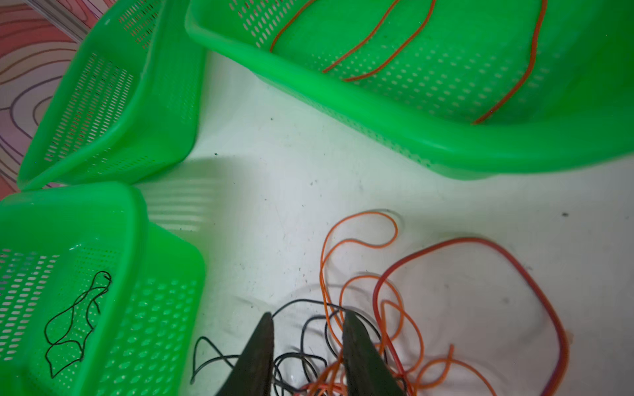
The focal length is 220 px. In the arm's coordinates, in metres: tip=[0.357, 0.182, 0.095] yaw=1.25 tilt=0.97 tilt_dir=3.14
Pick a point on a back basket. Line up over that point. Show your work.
Back basket: at (377, 113)
Going straight down, the gripper lands at: (350, 316)
Offset right in the image: about 0.044 m
Offset up in the image: about 0.082 m
Image right, in the arm's axes = (cos(yaw), sin(yaw)) = (cos(1.25), sin(1.25)) = (0.315, 0.949)
Image up, in the arm's axes = (-sin(yaw), cos(yaw)) = (-0.949, 0.315)
Move = offset right * image right + offset up * image up = 0.044 * (0.315, 0.949) + 0.082 * (-0.949, 0.315) = (-0.064, 0.068) m
Goal = tip + move = (0.357, 0.182) + (-0.064, 0.068) = (0.293, 0.250) m
Length of the move = sqrt((-0.064)^2 + 0.068^2) = 0.093 m
Lined up to begin with (within 0.02 m)? 0.093 >= 0.02, so no
